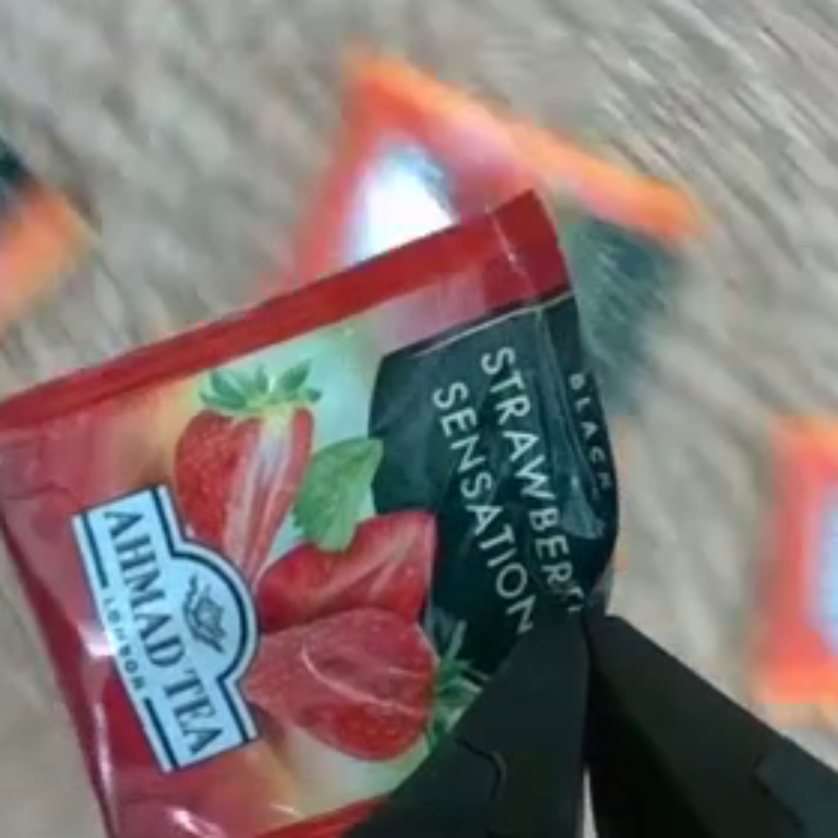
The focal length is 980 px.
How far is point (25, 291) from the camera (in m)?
0.176
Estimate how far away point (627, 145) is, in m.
0.208
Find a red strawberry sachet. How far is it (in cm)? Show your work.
Pixel: (300, 495)
Edge pixels: (55, 666), (609, 448)
Size in the image = √((609 - 55)² + (666 - 448)²) = 595 px
True size ≈ 6.8 cm
Depth = focal length × true size / size in the image = 980 × 6.8 / 595 = 11.2 cm
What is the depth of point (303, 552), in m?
0.111
